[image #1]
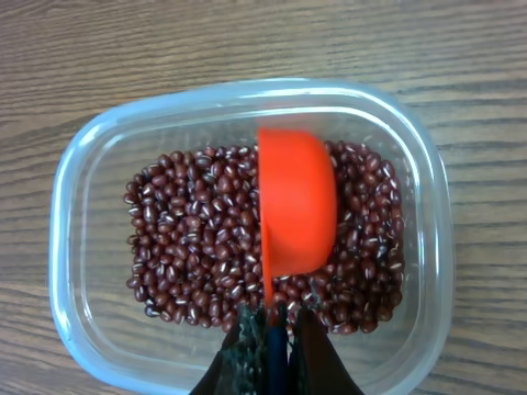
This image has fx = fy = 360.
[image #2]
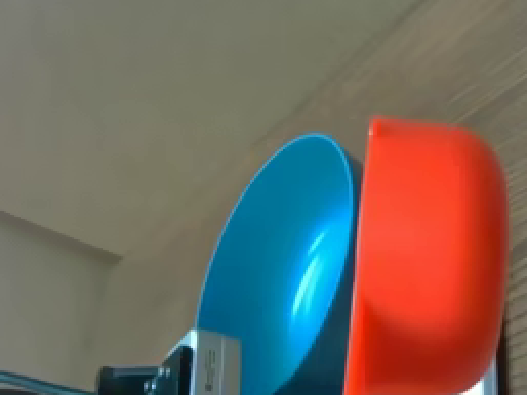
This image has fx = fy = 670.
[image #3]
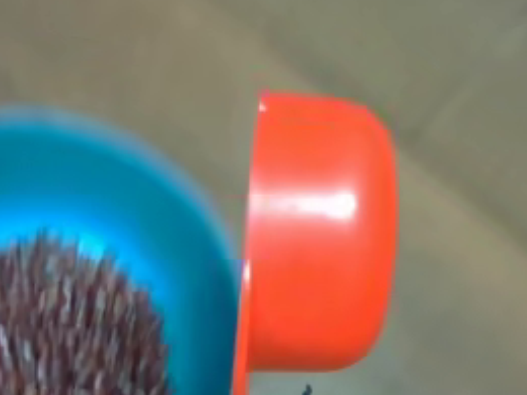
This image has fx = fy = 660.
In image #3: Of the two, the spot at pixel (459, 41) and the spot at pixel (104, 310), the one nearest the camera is the spot at pixel (104, 310).
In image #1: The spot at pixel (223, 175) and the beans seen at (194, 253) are 4 cm apart.
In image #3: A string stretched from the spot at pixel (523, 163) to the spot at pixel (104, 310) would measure 29 cm.
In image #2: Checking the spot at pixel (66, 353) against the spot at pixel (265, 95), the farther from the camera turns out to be the spot at pixel (66, 353).
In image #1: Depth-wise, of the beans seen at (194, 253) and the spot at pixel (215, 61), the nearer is the beans seen at (194, 253).
